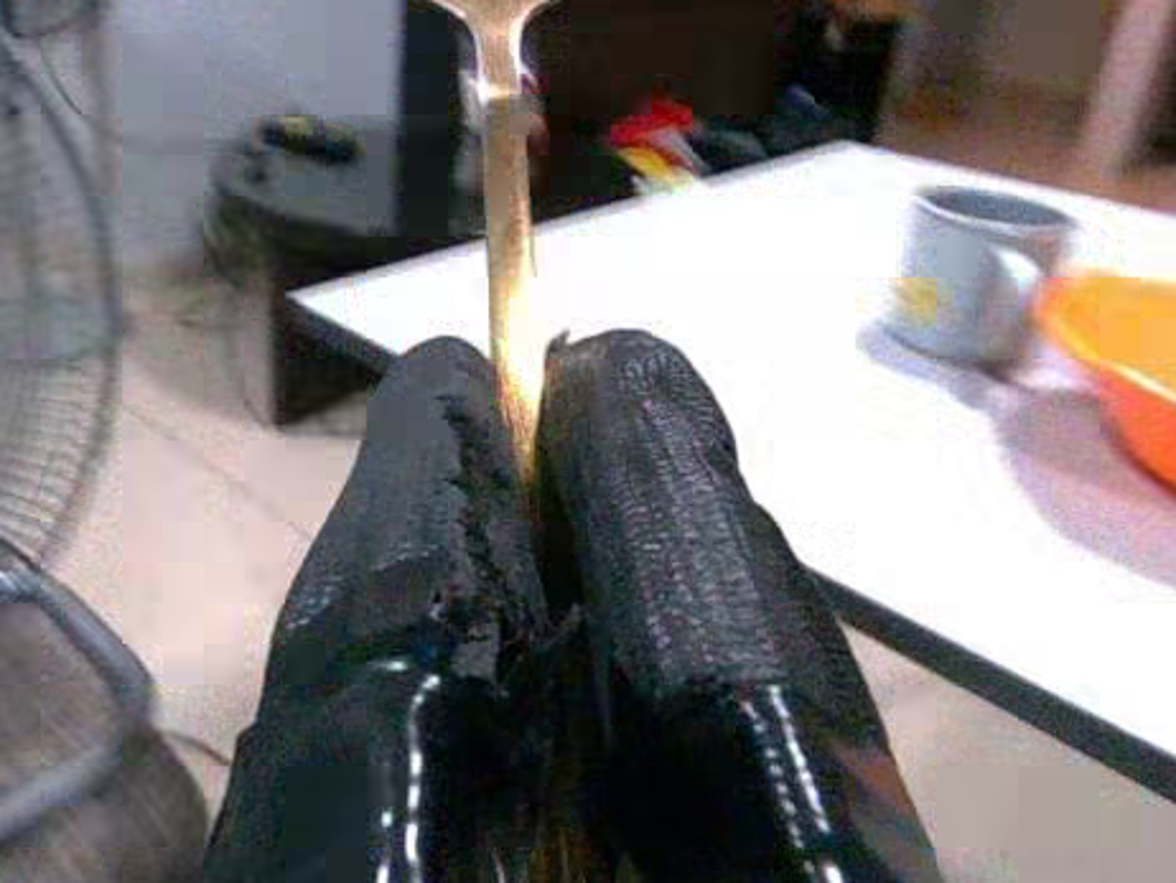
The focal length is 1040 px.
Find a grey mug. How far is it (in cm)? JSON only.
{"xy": [983, 248], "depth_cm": 46.3}
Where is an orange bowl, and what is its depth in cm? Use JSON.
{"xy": [1113, 319], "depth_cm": 44.4}
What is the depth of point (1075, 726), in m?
0.287
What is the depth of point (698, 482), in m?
0.068
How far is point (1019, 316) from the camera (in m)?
0.461
